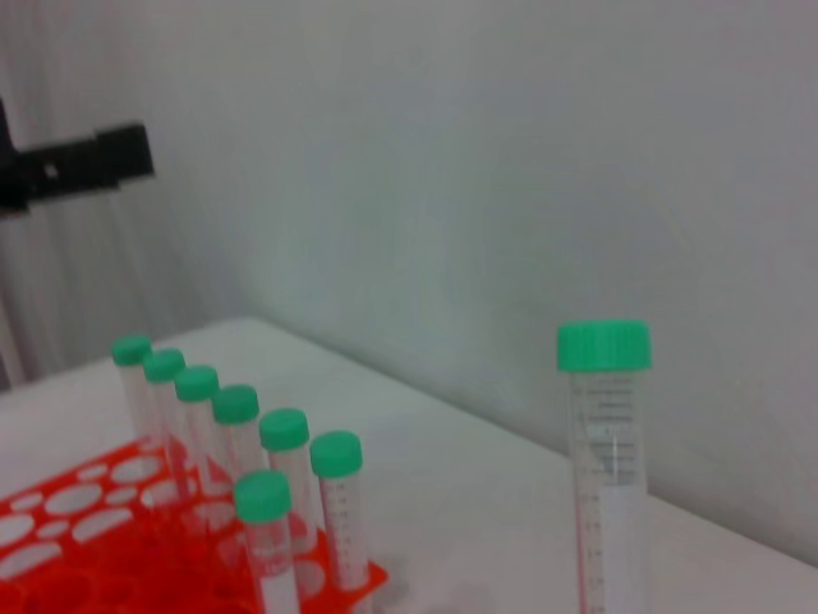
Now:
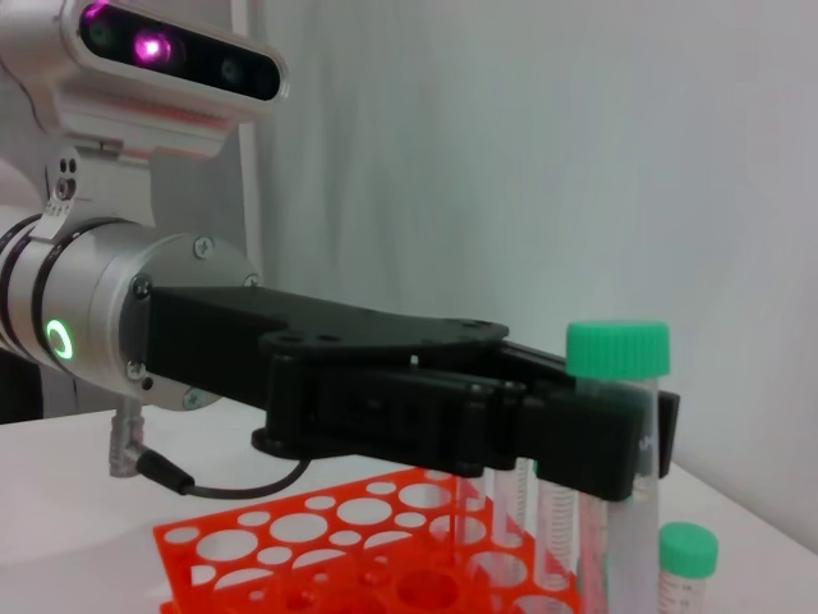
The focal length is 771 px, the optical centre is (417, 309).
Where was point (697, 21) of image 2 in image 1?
out of view
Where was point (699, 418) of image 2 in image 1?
[409, 335]
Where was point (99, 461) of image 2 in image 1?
out of view
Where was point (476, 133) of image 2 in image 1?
[166, 96]
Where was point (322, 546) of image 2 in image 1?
[28, 542]
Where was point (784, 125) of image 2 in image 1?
[417, 59]
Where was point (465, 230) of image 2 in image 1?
[180, 196]
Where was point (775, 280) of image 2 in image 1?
[438, 200]
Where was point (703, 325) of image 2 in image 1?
[395, 251]
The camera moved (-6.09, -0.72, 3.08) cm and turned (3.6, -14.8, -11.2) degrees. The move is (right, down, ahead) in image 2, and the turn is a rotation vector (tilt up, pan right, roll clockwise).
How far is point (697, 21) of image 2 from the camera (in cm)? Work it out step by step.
In image 1: out of view, so can't triangulate
Estimated depth: about 52.6 cm
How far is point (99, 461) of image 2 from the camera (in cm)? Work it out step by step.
In image 1: out of view, so can't triangulate
Estimated depth: about 53.3 cm
